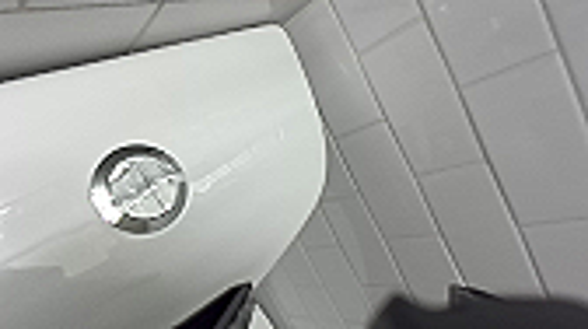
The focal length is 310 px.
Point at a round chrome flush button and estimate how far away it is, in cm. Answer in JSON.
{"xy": [138, 187], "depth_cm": 20.9}
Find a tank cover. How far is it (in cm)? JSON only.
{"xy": [218, 106], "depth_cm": 26.4}
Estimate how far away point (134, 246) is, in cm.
19.7
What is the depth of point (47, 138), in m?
0.183
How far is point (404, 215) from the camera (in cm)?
39.6
